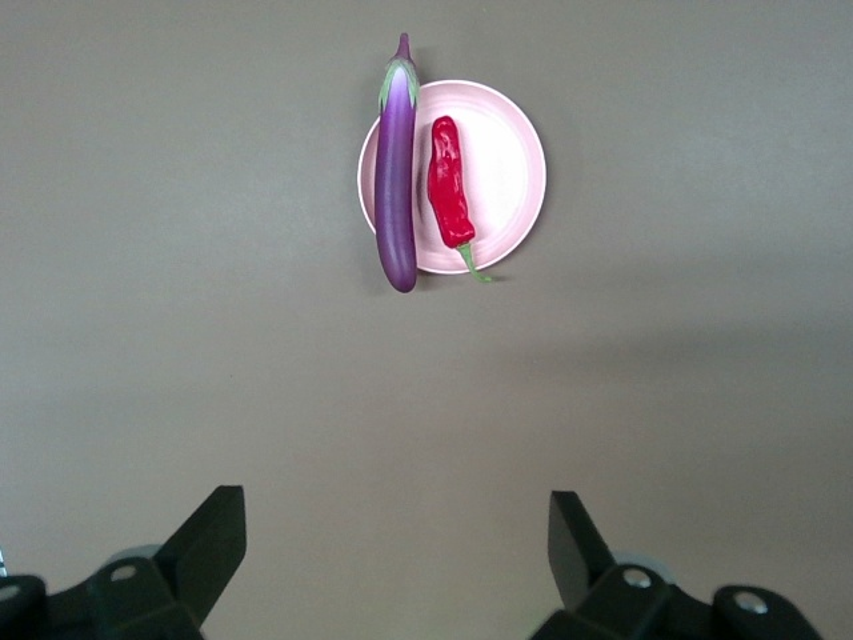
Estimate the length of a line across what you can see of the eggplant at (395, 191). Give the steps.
True size ≈ 23.5 cm
Edges: (394, 288), (398, 48)
Size in pixels = √((398 − 394)² + (288 − 48)²) = 240 px
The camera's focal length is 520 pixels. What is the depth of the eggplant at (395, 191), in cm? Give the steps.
Depth = focal length × true size / size in pixels = 520 × 23.5 / 240 = 50.9 cm
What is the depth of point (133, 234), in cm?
60.8
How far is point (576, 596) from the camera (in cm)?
11.9
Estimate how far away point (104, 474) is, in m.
0.670
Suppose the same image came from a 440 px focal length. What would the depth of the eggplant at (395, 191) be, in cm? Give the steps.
Depth = focal length × true size / size in pixels = 440 × 23.5 / 240 = 43.1 cm
